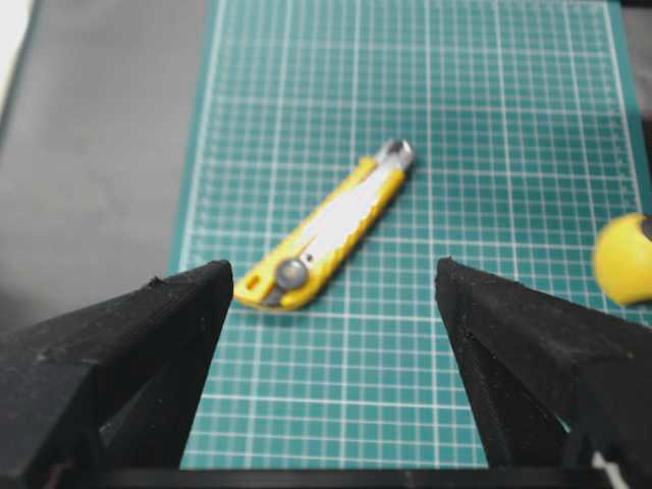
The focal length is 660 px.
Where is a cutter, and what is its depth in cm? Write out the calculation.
Position in the image: (331, 224)
Endpoints: (258, 308), (414, 153)
Span in the image = √((414 − 258)² + (308 − 153)²) = 220 px
True span ≈ 13.4 cm
Depth = focal length × true span / span in the image = 660 × 13.4 / 220 = 40.2 cm
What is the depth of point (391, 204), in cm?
39.9
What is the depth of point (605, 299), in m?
0.37
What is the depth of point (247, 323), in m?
0.37
